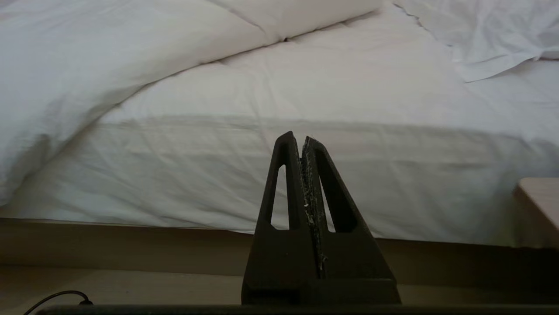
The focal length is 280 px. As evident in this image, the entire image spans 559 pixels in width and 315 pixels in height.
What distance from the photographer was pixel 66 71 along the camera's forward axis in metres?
0.42

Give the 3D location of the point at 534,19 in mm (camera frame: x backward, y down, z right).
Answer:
(-406, -202, 368)

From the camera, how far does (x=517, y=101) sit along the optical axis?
38.5 centimetres

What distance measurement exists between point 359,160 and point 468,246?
36.5 centimetres

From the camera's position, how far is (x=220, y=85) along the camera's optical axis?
17.85 inches

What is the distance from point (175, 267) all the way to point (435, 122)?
0.73 meters

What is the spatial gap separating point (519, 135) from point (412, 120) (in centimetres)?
14.0

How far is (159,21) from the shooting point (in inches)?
18.36

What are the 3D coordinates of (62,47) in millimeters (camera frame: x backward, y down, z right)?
(-437, -173, -341)

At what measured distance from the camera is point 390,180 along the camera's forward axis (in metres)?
0.41

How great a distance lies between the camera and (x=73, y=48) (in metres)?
0.44

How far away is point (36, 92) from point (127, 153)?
0.15 meters

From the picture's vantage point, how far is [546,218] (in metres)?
0.35

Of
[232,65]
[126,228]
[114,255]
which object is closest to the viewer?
[232,65]

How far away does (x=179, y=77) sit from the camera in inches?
18.20

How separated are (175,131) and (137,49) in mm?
148

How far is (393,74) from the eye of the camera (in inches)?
18.05

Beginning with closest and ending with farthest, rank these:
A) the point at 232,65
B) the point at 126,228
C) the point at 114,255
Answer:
the point at 232,65 → the point at 126,228 → the point at 114,255

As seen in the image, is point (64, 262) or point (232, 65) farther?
point (64, 262)

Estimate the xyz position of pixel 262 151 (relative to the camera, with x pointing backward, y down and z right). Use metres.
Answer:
(-0.422, -0.011, -0.027)

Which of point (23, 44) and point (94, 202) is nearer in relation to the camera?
point (23, 44)

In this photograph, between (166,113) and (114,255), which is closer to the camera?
(166,113)

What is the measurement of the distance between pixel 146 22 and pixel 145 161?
0.23 metres
